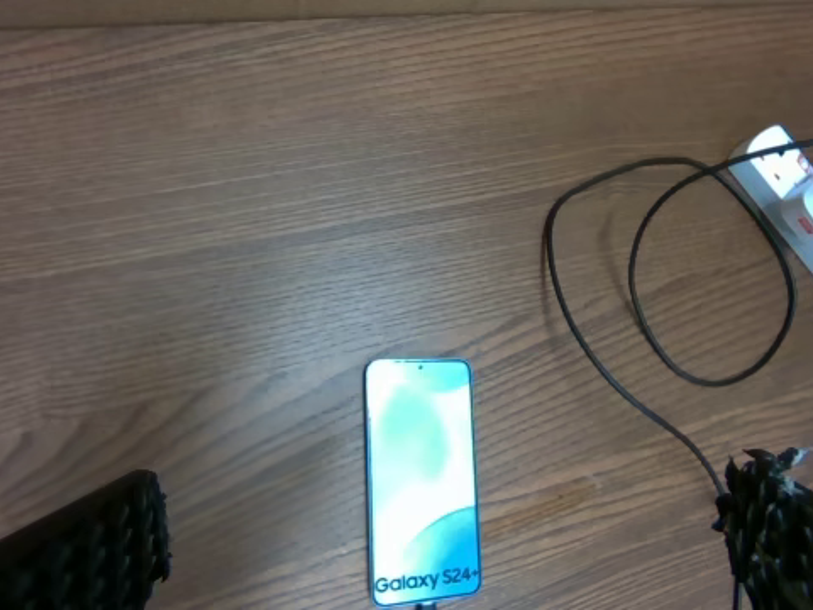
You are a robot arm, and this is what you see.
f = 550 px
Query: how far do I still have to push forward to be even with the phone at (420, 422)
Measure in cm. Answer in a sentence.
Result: Along the tool axis, the phone at (420, 422) sits beyond the tool tip by 23.2 cm.
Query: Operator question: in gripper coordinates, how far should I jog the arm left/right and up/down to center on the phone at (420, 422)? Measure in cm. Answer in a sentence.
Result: The in-plane displacement from the gripper axis to the phone at (420, 422) amounts to 0.7 cm to the left and 16.5 cm down.
